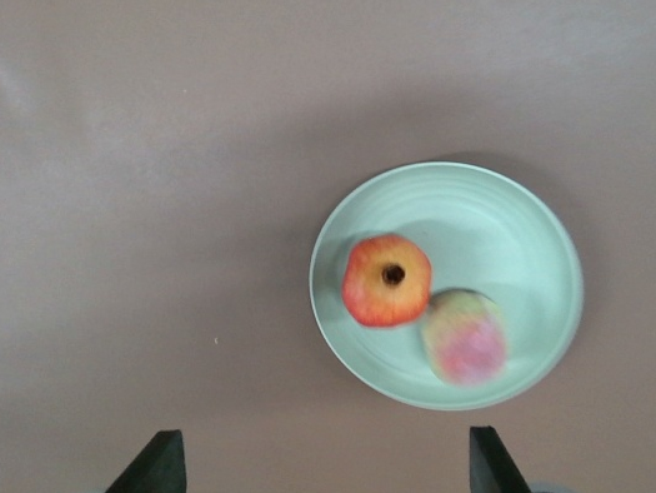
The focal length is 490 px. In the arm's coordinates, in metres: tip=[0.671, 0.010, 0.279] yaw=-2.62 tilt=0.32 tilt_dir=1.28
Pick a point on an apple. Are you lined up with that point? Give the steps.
Apple: pixel (387, 273)
Going straight down, the gripper lands at: (411, 240)
Gap right in the image ~ -0.013 m
Gap up in the image ~ -0.017 m
Image right, in the arm's axes = (cos(yaw), sin(yaw)) = (cos(-2.62), sin(-2.62)) = (-0.867, -0.498)
Image up, in the arm's axes = (-sin(yaw), cos(yaw)) = (0.498, -0.867)
Move = gap right * image right + gap up * image up = -0.013 * (-0.867, -0.498) + (-0.017) * (0.498, -0.867) = (0.003, 0.021) m
New position = tip + move = (0.671, 0.010) + (0.003, 0.021) = (0.674, 0.031) m
Length of the move = sqrt(0.003**2 + 0.021**2) = 0.021 m
Lined up (within 0.02 m)? 0.021 >= 0.02, so no
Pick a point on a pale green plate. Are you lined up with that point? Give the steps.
Pale green plate: pixel (490, 239)
Going straight down, the gripper lands at: (411, 240)
Gap right in the image ~ 0.062 m
Gap up in the image ~ -0.007 m
Image right, in the arm's axes = (cos(yaw), sin(yaw)) = (cos(-2.62), sin(-2.62)) = (-0.867, -0.498)
Image up, in the arm's axes = (-sin(yaw), cos(yaw)) = (0.498, -0.867)
Move = gap right * image right + gap up * image up = 0.062 * (-0.867, -0.498) + (-0.007) * (0.498, -0.867) = (-0.057, -0.025) m
New position = tip + move = (0.671, 0.010) + (-0.057, -0.025) = (0.614, -0.015) m
Length of the move = sqrt((-0.057)**2 + (-0.025)**2) = 0.062 m
Lined up (within 0.02 m)? 0.062 >= 0.02, so no
